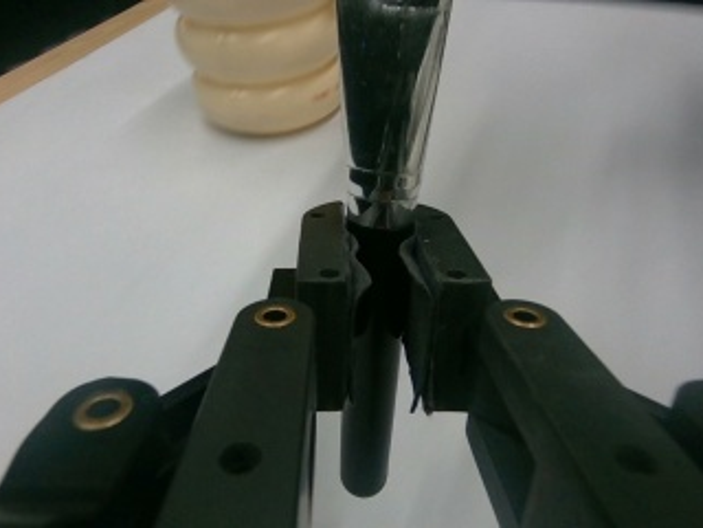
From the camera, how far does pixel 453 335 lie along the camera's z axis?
0.082 m

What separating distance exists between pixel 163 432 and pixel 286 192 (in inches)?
8.18

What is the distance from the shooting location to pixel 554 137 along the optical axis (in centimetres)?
28.5

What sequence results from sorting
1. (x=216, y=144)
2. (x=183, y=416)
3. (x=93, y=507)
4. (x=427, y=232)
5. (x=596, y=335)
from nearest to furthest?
(x=93, y=507), (x=183, y=416), (x=427, y=232), (x=596, y=335), (x=216, y=144)

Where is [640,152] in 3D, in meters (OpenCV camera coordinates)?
(0.162, -0.062, 0.269)

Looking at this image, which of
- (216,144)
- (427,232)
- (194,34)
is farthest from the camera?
(216,144)

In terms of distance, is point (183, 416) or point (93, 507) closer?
point (93, 507)

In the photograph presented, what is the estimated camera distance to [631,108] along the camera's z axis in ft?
0.988

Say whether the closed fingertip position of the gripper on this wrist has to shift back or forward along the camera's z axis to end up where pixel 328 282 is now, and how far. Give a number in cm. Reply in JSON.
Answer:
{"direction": "back", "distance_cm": 3.2}

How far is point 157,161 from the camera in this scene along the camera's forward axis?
290 mm

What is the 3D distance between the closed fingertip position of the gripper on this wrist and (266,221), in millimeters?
145

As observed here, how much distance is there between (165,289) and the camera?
217mm

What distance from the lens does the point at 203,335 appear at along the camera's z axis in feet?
0.647

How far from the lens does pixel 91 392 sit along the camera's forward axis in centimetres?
6.2

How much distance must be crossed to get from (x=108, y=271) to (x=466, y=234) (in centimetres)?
17.3

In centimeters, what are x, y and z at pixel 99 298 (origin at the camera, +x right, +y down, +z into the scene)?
(-11.5, 1.6, 21.5)

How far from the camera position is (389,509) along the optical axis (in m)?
0.148

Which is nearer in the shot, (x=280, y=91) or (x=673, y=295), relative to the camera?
(x=673, y=295)

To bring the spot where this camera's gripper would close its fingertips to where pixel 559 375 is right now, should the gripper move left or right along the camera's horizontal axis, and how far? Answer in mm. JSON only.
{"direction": "right", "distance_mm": 20}

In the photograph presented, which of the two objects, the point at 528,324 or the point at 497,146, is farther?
the point at 497,146

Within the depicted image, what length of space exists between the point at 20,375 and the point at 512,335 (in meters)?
0.199

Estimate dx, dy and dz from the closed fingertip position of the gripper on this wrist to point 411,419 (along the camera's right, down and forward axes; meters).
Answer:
(0.014, 0.052, 0.056)

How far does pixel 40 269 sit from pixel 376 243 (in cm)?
20.5

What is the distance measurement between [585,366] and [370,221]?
0.156 feet

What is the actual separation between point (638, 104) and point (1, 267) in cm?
37.8

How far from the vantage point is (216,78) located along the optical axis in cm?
27.5

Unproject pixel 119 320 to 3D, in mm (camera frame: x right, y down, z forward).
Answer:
(-101, 24, 205)
